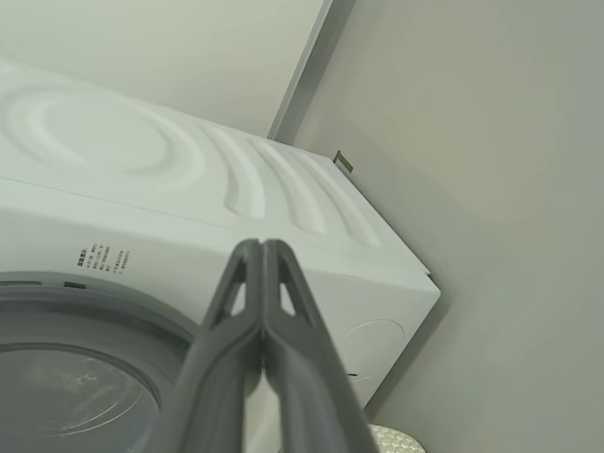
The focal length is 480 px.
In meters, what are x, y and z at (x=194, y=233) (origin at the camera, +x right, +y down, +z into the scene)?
(-0.118, 0.007, 0.512)

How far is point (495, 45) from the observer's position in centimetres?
71.1

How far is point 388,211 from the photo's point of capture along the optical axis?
80.8cm

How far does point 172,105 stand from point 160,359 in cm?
71.3

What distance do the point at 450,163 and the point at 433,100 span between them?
5.13 inches

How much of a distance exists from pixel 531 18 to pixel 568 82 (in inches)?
5.08

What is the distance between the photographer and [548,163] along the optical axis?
589 millimetres

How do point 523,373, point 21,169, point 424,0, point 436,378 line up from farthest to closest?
point 424,0 → point 436,378 → point 523,373 → point 21,169

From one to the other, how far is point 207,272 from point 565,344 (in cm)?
37.3

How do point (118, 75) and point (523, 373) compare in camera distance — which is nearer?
point (523, 373)

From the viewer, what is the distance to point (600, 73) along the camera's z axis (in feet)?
1.853

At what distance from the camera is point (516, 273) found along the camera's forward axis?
0.581m

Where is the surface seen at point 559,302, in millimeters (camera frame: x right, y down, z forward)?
(267, 80, 528)

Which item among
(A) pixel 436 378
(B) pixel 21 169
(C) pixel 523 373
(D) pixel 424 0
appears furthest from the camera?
(D) pixel 424 0

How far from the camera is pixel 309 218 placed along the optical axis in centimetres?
68.6

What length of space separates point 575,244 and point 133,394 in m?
0.538

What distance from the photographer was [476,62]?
73.4cm

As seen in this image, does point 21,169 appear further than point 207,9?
No

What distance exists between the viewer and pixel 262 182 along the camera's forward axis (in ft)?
2.449

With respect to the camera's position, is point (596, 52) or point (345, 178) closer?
point (596, 52)

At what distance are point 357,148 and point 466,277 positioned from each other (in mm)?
389

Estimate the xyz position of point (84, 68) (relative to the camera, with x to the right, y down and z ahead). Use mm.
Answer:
(-449, -327, 953)

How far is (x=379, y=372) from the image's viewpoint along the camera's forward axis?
26.17 inches
